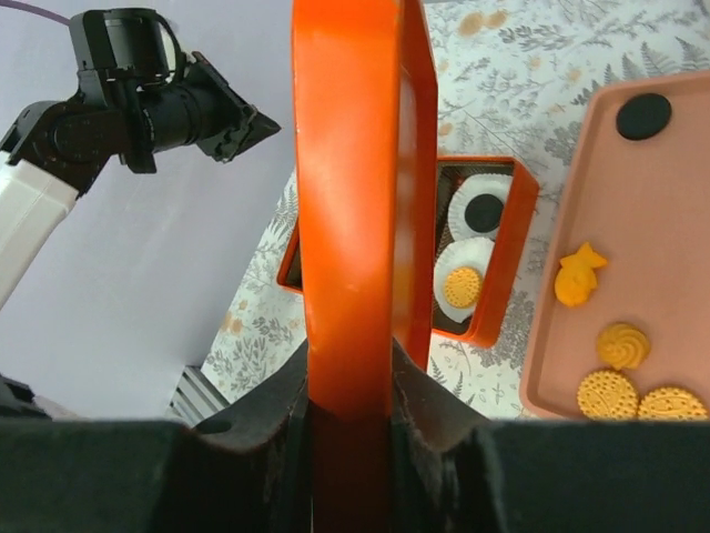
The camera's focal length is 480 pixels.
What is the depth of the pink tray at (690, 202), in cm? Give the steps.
True size ≈ 28.0 cm
Edges: (670, 77), (670, 383)
Size in pixels = 383 − 77 = 306 px
Depth = focal length × true size ÷ size in pixels = 480 × 28.0 ÷ 306 = 43.9 cm
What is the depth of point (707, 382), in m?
0.376
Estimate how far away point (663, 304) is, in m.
0.410
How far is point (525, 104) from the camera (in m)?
0.577
